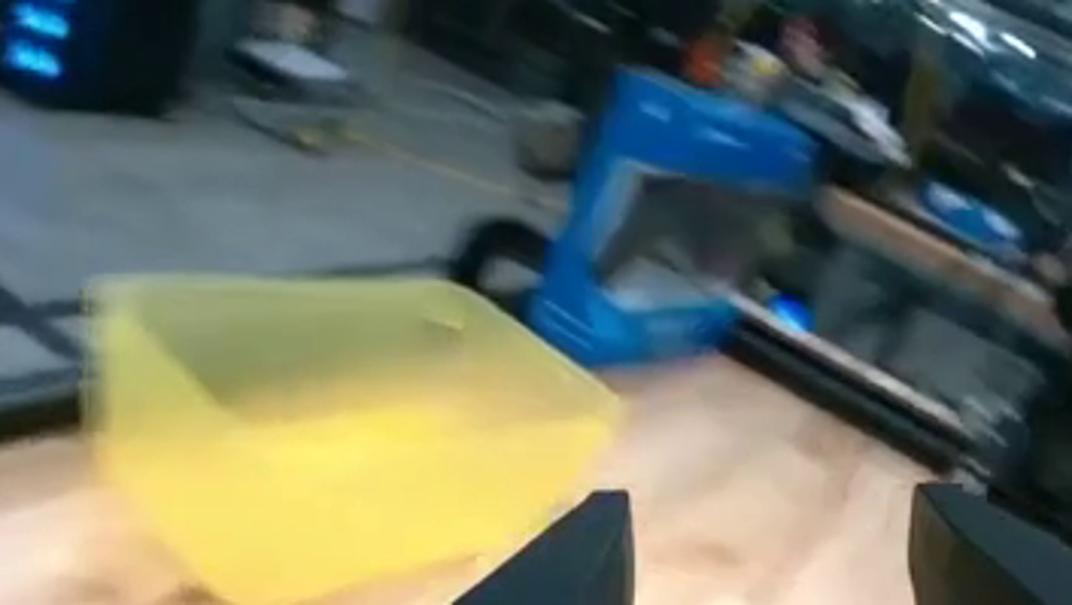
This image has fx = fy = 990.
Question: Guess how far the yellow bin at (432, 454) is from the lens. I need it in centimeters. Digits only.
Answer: 35.0

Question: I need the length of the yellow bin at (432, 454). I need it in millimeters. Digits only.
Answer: 189

